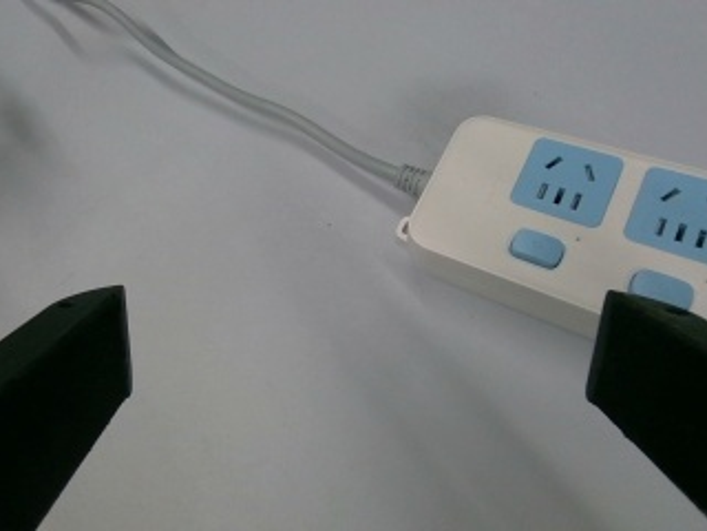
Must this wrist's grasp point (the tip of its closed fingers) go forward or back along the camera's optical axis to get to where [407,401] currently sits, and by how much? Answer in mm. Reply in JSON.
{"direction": "forward", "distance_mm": 82}

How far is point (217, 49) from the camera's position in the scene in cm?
30.2

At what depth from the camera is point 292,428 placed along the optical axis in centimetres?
19.8

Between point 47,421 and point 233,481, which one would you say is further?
point 233,481

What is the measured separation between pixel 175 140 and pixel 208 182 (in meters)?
0.042

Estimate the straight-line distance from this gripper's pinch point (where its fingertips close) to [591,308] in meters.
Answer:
0.101

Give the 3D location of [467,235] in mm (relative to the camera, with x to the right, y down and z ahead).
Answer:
(43, -11, 189)

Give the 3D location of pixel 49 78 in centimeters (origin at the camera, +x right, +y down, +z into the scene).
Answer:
(-21.6, -13.3, 32.1)

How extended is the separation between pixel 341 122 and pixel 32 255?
192mm

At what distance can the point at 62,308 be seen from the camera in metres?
0.078

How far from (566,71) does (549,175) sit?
3.43 inches

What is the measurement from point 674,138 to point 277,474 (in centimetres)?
22.3

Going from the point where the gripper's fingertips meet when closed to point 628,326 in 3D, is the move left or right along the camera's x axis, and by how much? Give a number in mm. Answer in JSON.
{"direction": "right", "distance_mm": 50}

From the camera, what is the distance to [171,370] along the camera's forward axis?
0.710 ft

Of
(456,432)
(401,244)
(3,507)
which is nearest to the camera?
(3,507)

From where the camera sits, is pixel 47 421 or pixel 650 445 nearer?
pixel 47 421

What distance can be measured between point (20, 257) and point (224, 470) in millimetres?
177

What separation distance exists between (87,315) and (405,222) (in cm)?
16.4

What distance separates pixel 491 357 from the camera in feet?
0.647

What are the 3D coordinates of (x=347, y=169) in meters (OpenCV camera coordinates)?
(-0.003, -0.049, 0.246)

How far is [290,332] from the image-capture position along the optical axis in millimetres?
215

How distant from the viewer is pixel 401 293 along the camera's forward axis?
214 mm

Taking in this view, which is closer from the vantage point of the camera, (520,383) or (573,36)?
(520,383)

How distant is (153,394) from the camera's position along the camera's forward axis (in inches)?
8.39

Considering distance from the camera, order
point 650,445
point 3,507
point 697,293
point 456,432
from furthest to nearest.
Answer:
point 456,432
point 697,293
point 650,445
point 3,507

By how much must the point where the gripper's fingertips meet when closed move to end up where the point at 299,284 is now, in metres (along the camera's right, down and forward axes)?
(-0.024, 0.000, 0.111)

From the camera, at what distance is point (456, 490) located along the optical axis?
0.590ft
